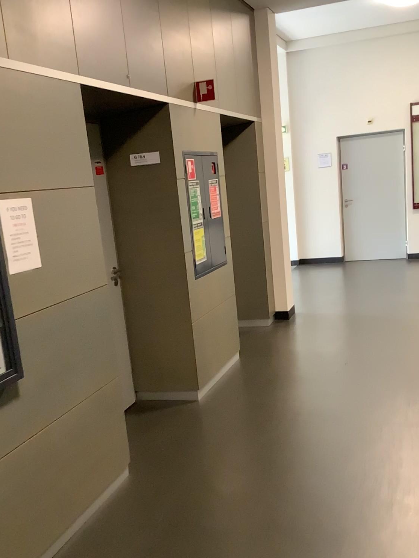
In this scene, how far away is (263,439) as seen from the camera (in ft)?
11.8

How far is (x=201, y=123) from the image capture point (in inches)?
182

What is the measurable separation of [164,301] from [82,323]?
1327mm

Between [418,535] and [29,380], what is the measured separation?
5.84 feet

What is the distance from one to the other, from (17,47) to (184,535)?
223cm

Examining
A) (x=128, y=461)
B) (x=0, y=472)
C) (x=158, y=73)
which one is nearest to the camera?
(x=0, y=472)

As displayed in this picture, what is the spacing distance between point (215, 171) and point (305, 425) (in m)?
2.24

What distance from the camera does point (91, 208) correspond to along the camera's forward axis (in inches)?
121

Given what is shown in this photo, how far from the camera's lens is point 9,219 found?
241cm

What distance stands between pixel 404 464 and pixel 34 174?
2331 millimetres

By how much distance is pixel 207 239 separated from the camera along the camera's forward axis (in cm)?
473

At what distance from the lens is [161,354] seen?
4.32 metres

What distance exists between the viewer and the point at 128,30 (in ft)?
11.4

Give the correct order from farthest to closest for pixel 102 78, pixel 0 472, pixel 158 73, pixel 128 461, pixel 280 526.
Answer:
pixel 158 73, pixel 128 461, pixel 102 78, pixel 280 526, pixel 0 472

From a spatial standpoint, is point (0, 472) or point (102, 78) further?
point (102, 78)

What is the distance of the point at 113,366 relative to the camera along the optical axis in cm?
324

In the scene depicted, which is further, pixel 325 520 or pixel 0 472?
pixel 325 520

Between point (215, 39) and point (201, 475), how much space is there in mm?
3535

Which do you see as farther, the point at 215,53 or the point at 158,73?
the point at 215,53

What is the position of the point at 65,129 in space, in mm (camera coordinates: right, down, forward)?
(-673, -701, 2839)

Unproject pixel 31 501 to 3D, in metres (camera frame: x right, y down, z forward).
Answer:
(-0.75, 0.94, 2.50)

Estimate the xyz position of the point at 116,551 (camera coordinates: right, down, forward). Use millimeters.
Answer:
(-407, 1198, 2592)

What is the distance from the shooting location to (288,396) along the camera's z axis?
4.23m
